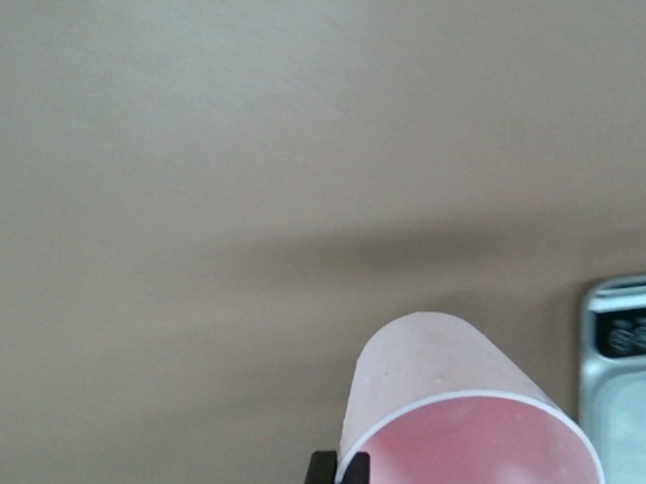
Compute the depth of the point at (43, 170) in camera coordinates.
29.7cm
How far is the point at (387, 44) from where the picture was taken?
28.7cm
From the camera, how far is the point at (554, 83)?
29.1cm
Please identify which of the point at (579, 465) and the point at (563, 395) is nearest the camera.
the point at (579, 465)
Could you estimate how far the point at (417, 50) is from the camera?
28.8cm
